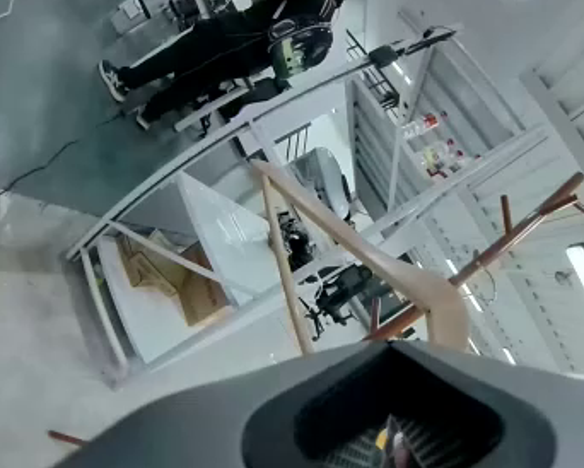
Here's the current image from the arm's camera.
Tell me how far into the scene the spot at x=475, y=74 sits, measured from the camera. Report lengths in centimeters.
75.7 cm
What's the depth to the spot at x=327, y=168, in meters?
1.375 m
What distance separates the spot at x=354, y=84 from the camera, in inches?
37.4 in
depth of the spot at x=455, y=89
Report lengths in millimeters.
900 mm
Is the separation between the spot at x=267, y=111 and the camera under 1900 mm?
yes
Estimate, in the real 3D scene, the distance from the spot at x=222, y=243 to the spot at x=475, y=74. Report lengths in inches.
49.2 in
